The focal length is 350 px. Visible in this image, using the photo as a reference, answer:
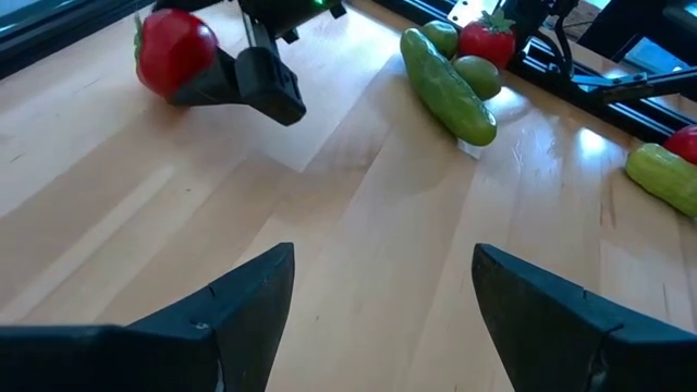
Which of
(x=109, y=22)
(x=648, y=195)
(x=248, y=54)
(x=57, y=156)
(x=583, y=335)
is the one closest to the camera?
(x=583, y=335)

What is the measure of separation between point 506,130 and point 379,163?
17.7 cm

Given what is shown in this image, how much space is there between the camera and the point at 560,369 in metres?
0.067

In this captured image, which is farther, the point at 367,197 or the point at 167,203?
the point at 367,197

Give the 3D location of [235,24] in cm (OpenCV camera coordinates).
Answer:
(-12.8, -19.4, 38.9)

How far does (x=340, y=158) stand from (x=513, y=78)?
0.297 m

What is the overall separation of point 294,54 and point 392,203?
0.204 metres

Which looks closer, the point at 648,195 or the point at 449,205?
the point at 449,205

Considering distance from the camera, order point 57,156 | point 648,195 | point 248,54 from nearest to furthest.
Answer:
point 248,54, point 57,156, point 648,195

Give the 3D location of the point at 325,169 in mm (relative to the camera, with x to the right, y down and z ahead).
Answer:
(-23, -27, 312)

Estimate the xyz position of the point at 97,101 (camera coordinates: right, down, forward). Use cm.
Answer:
(-21.2, -8.2, 29.2)

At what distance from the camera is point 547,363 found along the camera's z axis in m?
0.070

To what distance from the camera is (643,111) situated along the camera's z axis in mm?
476

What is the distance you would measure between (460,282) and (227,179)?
206mm

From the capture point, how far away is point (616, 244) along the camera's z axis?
1.152ft

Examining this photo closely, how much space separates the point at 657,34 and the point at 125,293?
2.890 feet

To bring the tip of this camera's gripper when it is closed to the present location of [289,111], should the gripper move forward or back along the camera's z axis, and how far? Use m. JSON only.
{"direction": "forward", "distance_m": 0.133}

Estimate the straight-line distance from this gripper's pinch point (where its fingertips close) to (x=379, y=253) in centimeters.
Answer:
17.4

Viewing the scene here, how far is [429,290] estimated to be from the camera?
0.274 m

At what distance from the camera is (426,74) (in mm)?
378

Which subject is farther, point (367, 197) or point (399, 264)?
point (367, 197)

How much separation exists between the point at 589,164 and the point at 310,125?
32.7 centimetres

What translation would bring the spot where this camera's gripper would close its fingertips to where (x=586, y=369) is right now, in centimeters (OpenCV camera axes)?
(3.0, 1.0, -5.0)

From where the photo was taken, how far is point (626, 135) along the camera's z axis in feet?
1.523

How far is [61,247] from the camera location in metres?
0.227

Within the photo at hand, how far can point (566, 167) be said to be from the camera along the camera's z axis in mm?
397

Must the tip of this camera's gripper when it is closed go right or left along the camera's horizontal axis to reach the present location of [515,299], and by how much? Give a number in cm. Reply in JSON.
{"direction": "right", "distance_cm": 2.8}
